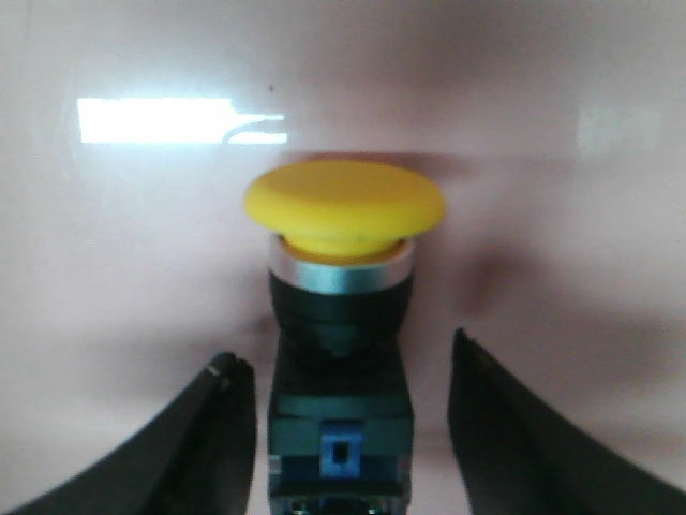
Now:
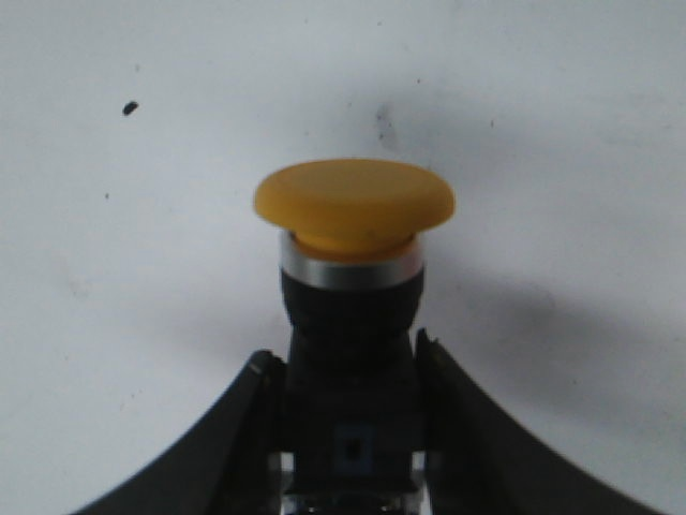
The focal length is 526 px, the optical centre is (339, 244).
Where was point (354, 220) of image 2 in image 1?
moved
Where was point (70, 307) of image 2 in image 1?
out of view
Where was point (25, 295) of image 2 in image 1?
out of view
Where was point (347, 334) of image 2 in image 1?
moved
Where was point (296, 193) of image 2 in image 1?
moved
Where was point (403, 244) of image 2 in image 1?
moved
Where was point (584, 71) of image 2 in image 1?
out of view
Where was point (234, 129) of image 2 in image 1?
out of view
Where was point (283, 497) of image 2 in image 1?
on the gripper
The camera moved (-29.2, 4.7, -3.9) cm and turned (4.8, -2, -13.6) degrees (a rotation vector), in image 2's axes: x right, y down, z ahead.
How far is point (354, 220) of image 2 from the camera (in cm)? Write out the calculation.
In image 1: it moved, so can't triangulate
Estimated depth ≈ 9.3 cm
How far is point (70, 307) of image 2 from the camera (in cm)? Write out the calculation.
In image 1: out of view, so can't triangulate
Estimated depth ≈ 20.8 cm
